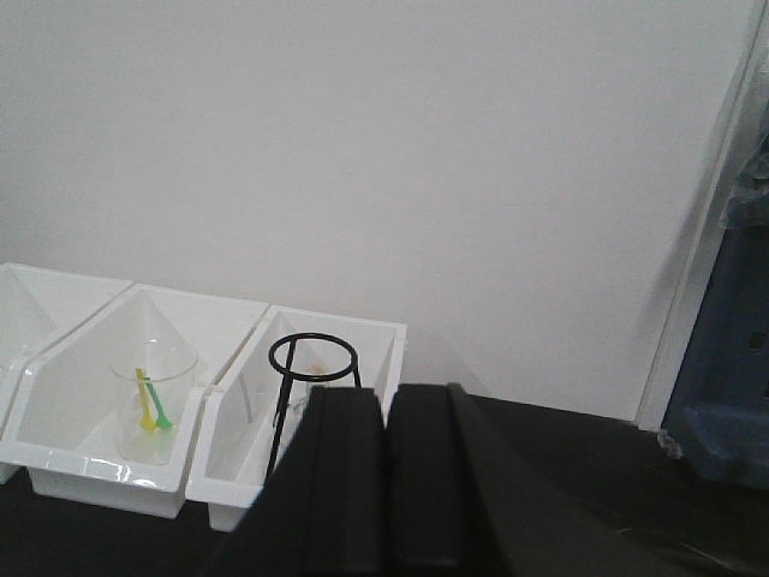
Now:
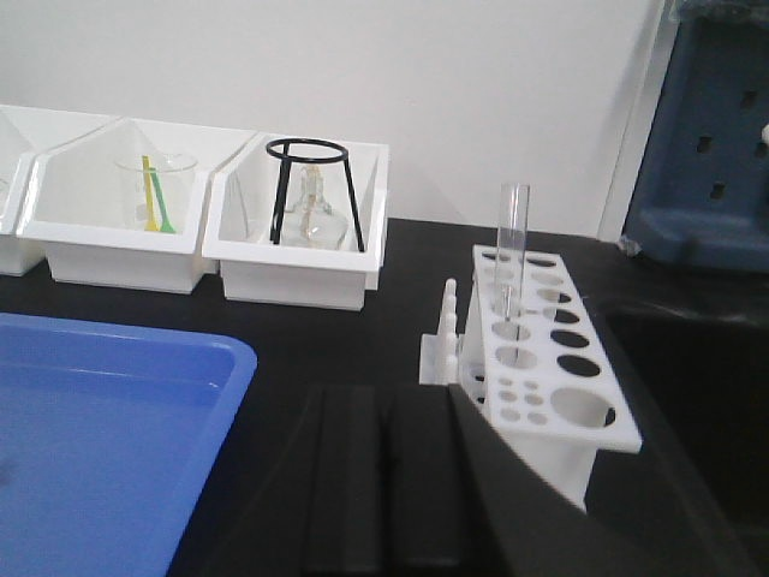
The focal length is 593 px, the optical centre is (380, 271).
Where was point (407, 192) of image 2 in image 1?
[425, 361]
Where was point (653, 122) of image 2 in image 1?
[699, 312]
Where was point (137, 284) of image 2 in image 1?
[119, 505]
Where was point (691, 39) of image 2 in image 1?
[743, 236]
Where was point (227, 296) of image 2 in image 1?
[213, 527]
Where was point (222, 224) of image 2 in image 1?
[211, 454]
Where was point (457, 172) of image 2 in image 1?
[481, 344]
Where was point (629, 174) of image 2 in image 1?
[671, 363]
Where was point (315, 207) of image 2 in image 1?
hidden
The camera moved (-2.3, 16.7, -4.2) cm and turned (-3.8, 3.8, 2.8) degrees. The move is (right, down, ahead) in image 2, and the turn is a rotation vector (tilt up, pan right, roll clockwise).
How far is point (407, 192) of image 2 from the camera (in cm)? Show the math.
Same point in image 1: (425, 361)
Lens distortion: small
Without the rotation = (425, 361) rotated by (3.8, -3.8, -2.8) degrees = (389, 320)
Shift in y = 320 - 192 = 128 px
Pixels from centre = 320 - 271 = 49 px
Depth = (focal length · move down - pixels from centre · move ahead) / shift = (593 · 16.7 - 49 · (-4.2)) / 128 = (9903.1 - (-205.8)) / 128 = 10108.9 / 128 = 79.0 cm
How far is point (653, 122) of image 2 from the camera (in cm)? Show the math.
Same point in image 1: (699, 312)
Lens distortion: small
Without the rotation = (699, 312) rotated by (3.8, -3.8, -2.8) degrees = (650, 258)
Shift in y = 258 - 122 = 136 px
Pixels from centre = 258 - 271 = -13 px
Depth = (focal length · move down - pixels from centre · move ahead) / shift = (593 · 16.7 - (-13) · (-4.2)) / 136 = (9903.1 - 54.6) / 136 = 9848.5 / 136 = 72.4 cm
